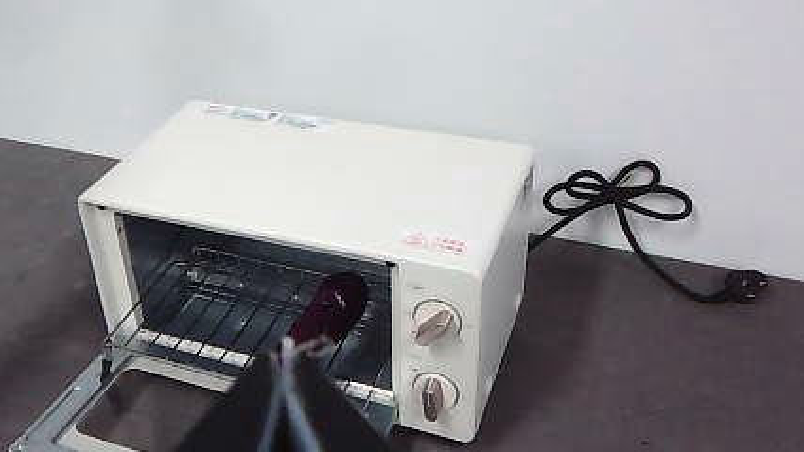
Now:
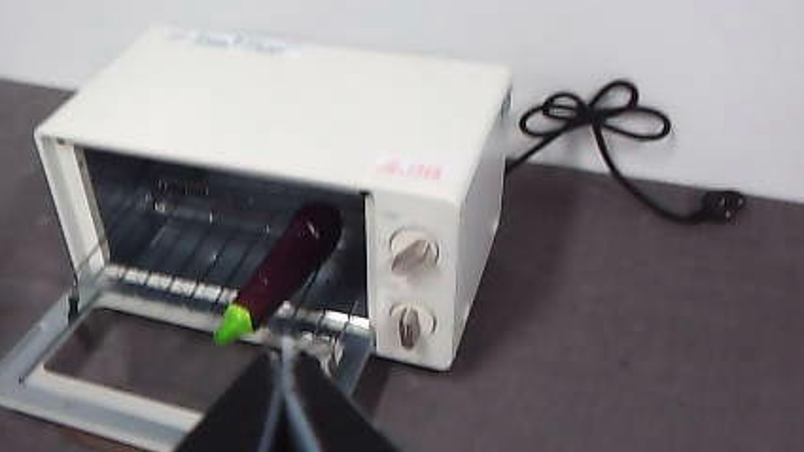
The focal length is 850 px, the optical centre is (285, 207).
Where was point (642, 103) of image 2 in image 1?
[664, 183]
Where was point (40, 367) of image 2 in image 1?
[72, 428]
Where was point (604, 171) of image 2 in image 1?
[627, 249]
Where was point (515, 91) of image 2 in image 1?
[538, 169]
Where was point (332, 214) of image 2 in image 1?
[358, 284]
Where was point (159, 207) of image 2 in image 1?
[192, 273]
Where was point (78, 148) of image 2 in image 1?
[118, 214]
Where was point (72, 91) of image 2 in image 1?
[115, 160]
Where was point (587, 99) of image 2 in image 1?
[609, 178]
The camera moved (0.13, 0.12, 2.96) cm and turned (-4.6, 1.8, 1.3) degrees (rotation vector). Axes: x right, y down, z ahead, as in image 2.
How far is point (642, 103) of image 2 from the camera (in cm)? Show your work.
Same point in image 1: (664, 183)
Lens distortion: small
Corrected for the turn = (664, 183) rotated by (4.6, -1.8, -1.3) degrees = (633, 107)
Parallax in x = 633 - 642 = -9 px, too small to triangulate
Depth by eye ≈ 90.5 cm
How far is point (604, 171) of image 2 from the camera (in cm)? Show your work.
Same point in image 1: (627, 249)
Lens distortion: small
Corrected for the turn = (627, 249) rotated by (4.6, -1.8, -1.3) degrees = (596, 173)
Parallax in x = 596 - 604 = -8 px, too small to triangulate
Depth by eye ≈ 95.8 cm
